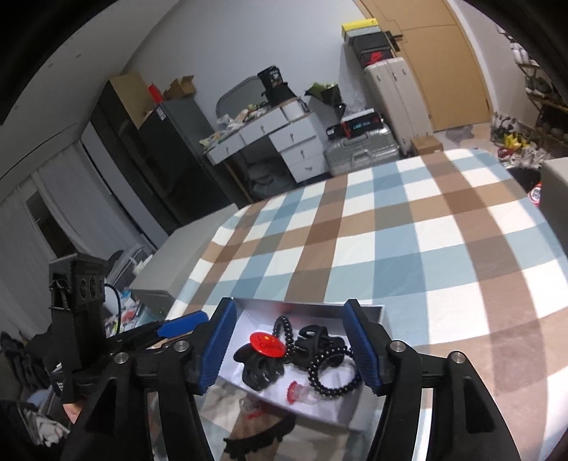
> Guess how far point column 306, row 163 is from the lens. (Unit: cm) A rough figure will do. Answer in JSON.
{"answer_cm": 162}
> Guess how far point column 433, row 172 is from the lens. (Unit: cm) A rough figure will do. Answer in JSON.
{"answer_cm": 35}
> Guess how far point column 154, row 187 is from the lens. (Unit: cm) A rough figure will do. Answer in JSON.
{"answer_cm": 220}
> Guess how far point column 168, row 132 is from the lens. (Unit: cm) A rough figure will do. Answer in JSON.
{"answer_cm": 161}
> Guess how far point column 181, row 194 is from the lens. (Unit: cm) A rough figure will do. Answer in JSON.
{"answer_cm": 213}
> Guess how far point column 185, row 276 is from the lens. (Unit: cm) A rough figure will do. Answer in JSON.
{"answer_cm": 49}
